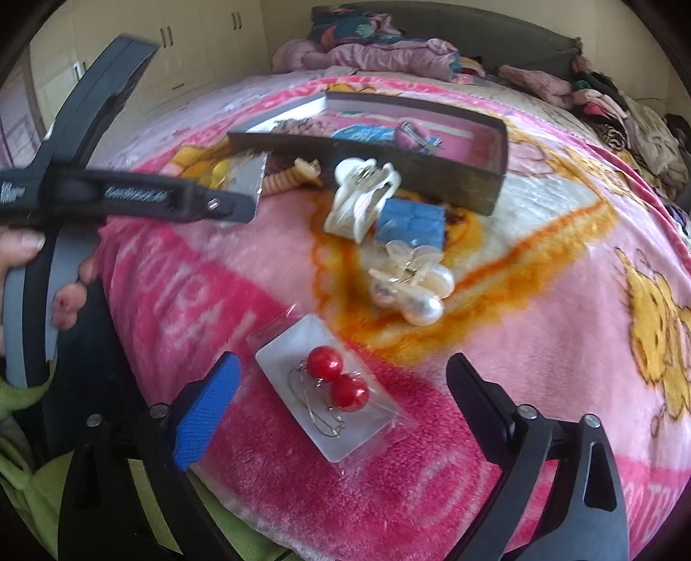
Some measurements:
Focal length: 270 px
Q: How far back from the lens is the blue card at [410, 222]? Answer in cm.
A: 16.0 cm
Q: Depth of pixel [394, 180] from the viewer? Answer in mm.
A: 197 mm
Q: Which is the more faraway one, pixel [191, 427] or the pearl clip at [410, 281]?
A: the pearl clip at [410, 281]
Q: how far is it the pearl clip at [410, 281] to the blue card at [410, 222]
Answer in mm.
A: 46 mm
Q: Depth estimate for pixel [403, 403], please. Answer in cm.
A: 11.4 cm
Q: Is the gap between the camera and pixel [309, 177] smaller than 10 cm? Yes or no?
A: no
